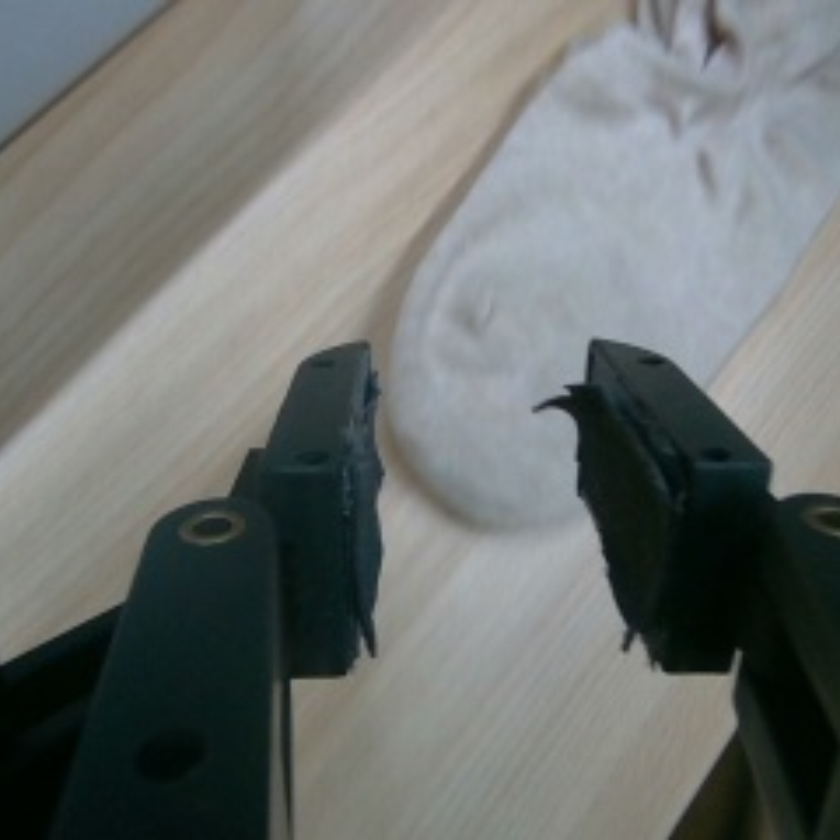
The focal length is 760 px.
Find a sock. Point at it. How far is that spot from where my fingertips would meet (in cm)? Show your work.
Where the fingertips would meet: pixel (461, 387), depth: about 10.8 cm
Sock: pixel (631, 229), depth: about 20.4 cm
Forward = object depth - fingertip depth = 20.4 - 10.8 = 9.6 cm
Right of the fingertips: about 5.0 cm
Down from the fingertips: about -4.7 cm
Distance = sqrt(forward^2 + right^2 + down^2) = sqrt(9.6^2 + 5.0^2 + (-4.7)^2) = 11.8 cm
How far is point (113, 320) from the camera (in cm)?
16.6
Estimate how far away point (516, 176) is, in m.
0.20
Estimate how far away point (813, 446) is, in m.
0.21
